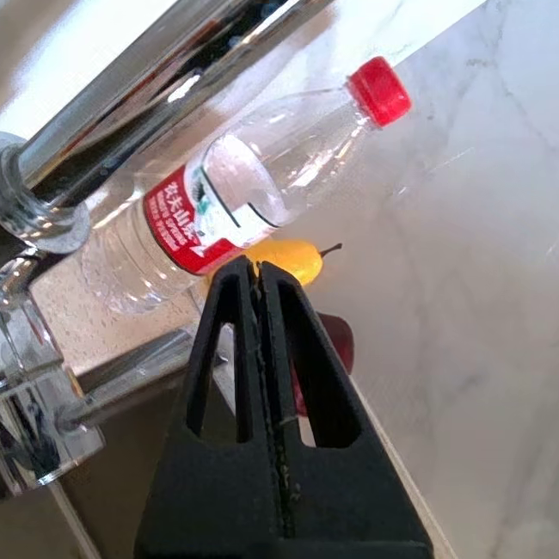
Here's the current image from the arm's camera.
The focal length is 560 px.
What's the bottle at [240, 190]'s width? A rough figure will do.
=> 6 cm
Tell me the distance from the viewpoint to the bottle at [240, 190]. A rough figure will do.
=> 29 cm
